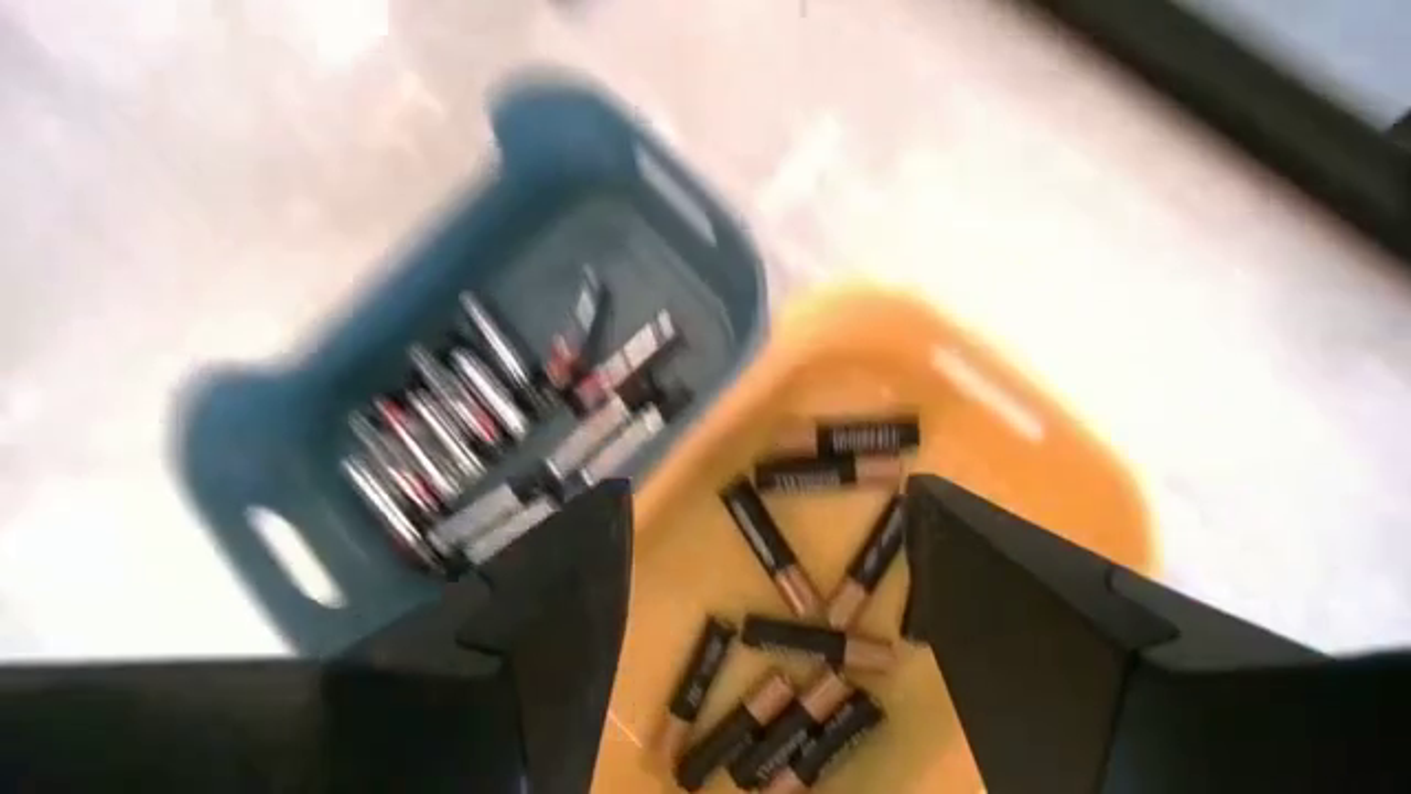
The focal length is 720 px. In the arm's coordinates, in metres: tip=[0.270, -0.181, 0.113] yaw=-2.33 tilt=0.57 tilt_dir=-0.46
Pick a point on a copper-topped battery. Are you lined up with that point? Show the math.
Copper-topped battery: at (741, 499)
Where the gripper would land: (806, 521)
Error right in the picture ≈ -0.018 m
Error up in the picture ≈ 0.006 m
Picture right, in the arm's axes = (cos(yaw), sin(yaw)) = (cos(-2.33), sin(-2.33)) = (-0.688, -0.725)
Picture up, in the arm's axes = (-sin(yaw), cos(yaw)) = (0.725, -0.688)
Move = error right × picture right + error up × picture up = -0.018 × (-0.688, -0.725) + 0.006 × (0.725, -0.688) = (0.017, 0.009) m
Goal = tip + move = (0.270, -0.181) + (0.017, 0.009) = (0.287, -0.172) m
Distance to move = √(0.017² + 0.009²) = 0.019 m
Lined up (within 0.02 m)? 0.019 < 0.02, so yes
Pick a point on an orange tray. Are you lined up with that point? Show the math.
Orange tray: at (865, 353)
Where the gripper would land: (806, 521)
Error right in the picture ≈ 0.019 m
Error up in the picture ≈ 0.045 m
Picture right, in the arm's axes = (cos(yaw), sin(yaw)) = (cos(-2.33), sin(-2.33)) = (-0.688, -0.725)
Picture up, in the arm's axes = (-sin(yaw), cos(yaw)) = (0.725, -0.688)
Move = error right × picture right + error up × picture up = 0.019 × (-0.688, -0.725) + 0.045 × (0.725, -0.688) = (0.020, -0.045) m
Goal = tip + move = (0.270, -0.181) + (0.020, -0.045) = (0.290, -0.226) m
Distance to move = √(0.020² + (-0.045)²) = 0.049 m
Lined up (within 0.02 m)? 0.049 ≥ 0.02, so no
